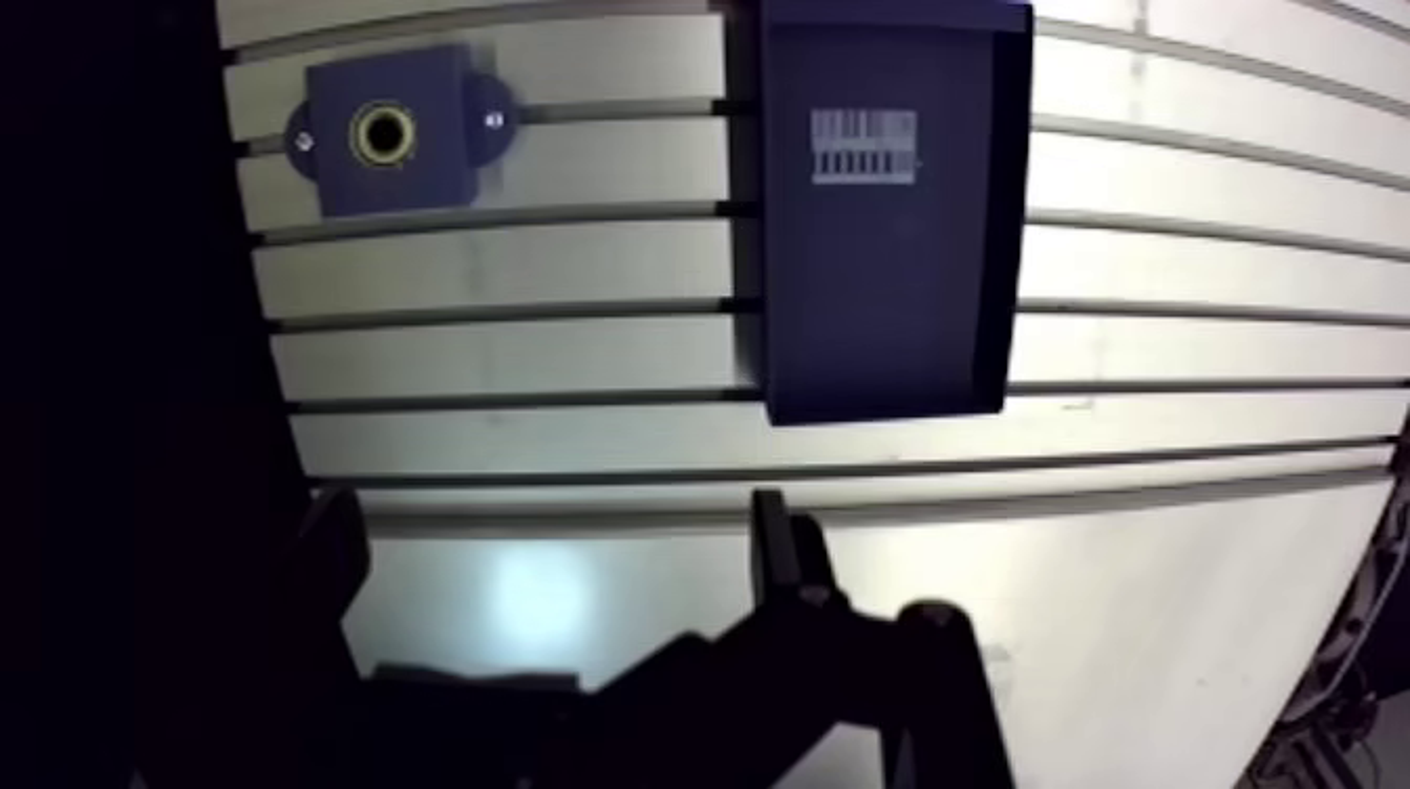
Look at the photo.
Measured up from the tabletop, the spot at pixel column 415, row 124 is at 2.9cm.
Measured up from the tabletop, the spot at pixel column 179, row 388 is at 6.6cm.
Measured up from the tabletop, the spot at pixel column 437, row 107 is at 2.9cm.
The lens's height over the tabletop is 38.5cm.
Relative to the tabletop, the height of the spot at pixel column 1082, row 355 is 0.0cm.
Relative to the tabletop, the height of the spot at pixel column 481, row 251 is 0.0cm.
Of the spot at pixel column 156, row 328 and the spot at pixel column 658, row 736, the spot at pixel column 658, row 736 is higher.
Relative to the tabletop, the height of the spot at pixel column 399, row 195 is 2.8cm.
